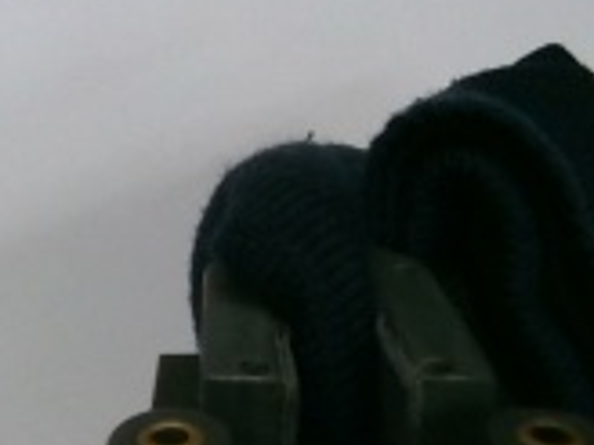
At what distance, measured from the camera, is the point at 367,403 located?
89mm

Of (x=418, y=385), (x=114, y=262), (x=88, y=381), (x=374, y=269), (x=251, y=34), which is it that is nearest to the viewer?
(x=418, y=385)

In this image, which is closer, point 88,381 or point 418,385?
point 418,385

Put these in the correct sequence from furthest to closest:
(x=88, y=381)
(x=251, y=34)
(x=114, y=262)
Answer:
(x=251, y=34) > (x=114, y=262) > (x=88, y=381)

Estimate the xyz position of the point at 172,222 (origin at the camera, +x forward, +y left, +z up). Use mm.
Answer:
(282, 46, 0)

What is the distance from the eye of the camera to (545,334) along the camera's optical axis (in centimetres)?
11.8

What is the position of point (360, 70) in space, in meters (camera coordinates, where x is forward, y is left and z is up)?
(0.346, -0.026, 0.065)

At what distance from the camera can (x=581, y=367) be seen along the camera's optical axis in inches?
4.78

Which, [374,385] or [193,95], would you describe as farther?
[193,95]

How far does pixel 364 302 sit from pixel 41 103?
0.243 meters

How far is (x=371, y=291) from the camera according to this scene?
0.094 m

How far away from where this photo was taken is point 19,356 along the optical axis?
0.242m

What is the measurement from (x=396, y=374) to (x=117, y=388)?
0.581ft

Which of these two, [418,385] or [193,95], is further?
[193,95]

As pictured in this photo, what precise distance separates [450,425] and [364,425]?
0.043ft

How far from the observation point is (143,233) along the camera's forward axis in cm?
27.7

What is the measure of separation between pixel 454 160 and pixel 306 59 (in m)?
0.236

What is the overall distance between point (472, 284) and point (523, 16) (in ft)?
0.968

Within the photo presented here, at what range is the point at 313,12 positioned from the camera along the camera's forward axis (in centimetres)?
36.2

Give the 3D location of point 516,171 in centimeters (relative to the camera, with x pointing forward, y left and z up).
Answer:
(11.5, -3.1, 0.7)

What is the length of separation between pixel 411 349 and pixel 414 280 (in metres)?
0.018

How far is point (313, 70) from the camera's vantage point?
1.117 ft

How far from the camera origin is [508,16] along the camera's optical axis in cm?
38.5
